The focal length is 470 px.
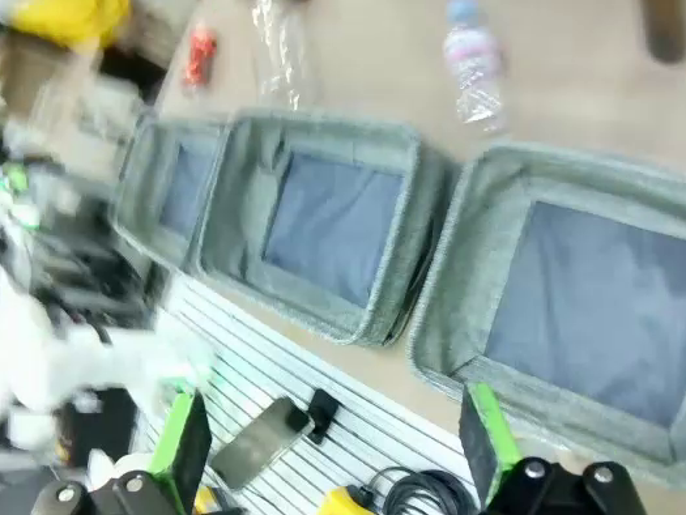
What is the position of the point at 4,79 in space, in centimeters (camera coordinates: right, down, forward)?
(-158.9, -87.3, 172.0)

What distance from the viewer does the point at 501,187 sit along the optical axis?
1.429ft

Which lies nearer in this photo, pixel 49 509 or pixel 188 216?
pixel 49 509

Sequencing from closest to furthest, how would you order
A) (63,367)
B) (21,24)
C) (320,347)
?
(320,347), (63,367), (21,24)

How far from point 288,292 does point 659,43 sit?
1.706 ft

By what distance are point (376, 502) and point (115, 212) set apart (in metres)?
0.691

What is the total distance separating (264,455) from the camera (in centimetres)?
62.1

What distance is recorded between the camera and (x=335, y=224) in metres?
0.589

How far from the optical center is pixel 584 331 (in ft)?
1.271

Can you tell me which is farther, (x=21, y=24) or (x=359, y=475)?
(x=21, y=24)

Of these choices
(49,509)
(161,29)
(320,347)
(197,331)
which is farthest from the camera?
(161,29)

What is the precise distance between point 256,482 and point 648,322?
2.320 ft

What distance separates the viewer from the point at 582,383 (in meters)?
0.378

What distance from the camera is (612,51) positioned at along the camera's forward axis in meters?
0.409

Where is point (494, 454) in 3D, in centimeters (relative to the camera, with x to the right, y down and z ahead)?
(3.9, 4.9, 10.9)

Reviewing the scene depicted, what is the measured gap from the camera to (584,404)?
369 millimetres

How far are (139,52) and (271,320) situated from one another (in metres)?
2.072

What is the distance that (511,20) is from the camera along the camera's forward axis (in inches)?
19.11

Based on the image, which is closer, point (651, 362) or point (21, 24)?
point (651, 362)

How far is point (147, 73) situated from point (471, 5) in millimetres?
2141

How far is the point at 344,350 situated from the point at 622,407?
31.9 cm

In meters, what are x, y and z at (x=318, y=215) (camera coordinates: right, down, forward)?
(-0.032, -0.055, 0.607)

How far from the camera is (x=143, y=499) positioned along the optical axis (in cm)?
8.8
